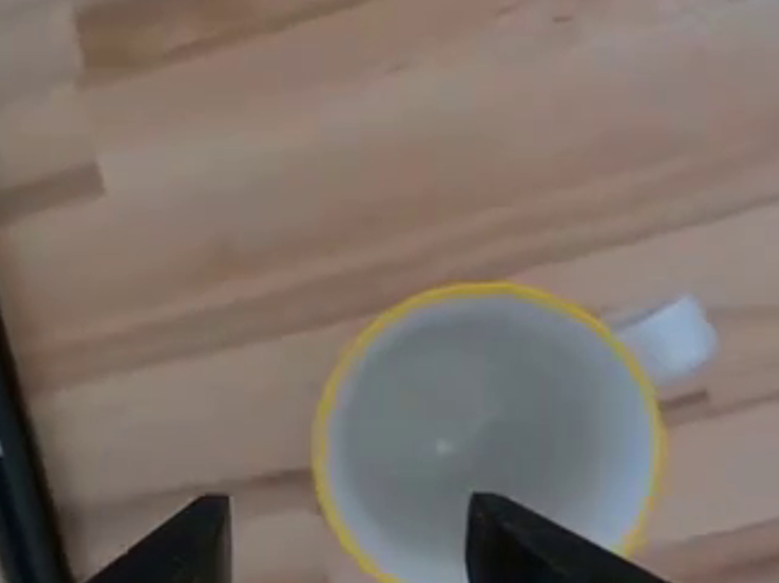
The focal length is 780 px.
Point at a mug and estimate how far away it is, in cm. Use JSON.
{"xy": [488, 398], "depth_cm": 20.6}
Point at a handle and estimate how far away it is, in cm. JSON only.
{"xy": [664, 331], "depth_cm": 20.2}
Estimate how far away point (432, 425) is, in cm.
20.7
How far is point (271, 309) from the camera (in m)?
0.303
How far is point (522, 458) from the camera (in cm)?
20.6
